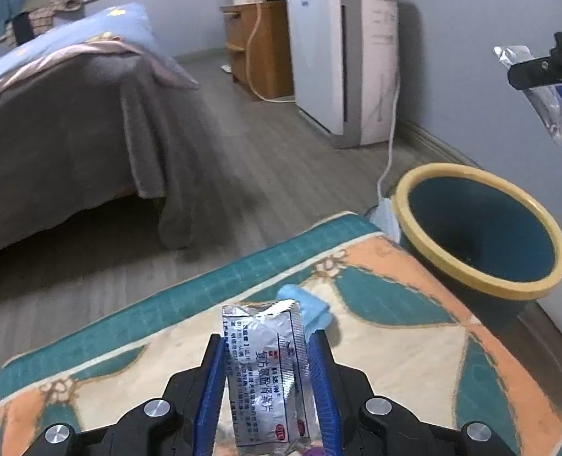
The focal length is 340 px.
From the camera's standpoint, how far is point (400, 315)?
315 mm

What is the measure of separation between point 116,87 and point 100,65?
70mm

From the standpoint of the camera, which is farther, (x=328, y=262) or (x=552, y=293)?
(x=552, y=293)

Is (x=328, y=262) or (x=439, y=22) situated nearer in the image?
(x=328, y=262)

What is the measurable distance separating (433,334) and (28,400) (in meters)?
0.424

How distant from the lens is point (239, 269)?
1.216 feet

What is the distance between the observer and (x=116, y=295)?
0.671 metres

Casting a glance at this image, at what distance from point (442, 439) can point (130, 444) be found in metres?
0.073

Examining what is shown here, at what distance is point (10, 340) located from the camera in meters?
0.571

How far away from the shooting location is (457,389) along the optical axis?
24.6 cm

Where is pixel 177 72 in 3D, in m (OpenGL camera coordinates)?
(-0.231, 0.360, -0.690)

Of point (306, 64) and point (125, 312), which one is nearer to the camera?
point (125, 312)

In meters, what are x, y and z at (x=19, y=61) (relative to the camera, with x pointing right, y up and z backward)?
(-0.566, 0.389, -0.514)

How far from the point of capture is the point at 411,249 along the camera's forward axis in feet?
1.284

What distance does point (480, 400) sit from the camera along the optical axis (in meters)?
0.232

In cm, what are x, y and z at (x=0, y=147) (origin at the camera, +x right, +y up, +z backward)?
(-61.3, 19.8, -54.3)

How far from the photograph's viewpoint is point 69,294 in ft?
2.222

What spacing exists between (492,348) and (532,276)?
0.212m

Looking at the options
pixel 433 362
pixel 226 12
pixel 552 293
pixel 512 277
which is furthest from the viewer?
pixel 226 12

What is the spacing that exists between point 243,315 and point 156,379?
0.223 meters

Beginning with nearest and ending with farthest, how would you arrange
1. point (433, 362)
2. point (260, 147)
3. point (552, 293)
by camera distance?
point (433, 362) < point (552, 293) < point (260, 147)

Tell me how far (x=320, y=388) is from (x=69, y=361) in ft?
1.048

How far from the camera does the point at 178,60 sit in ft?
9.029
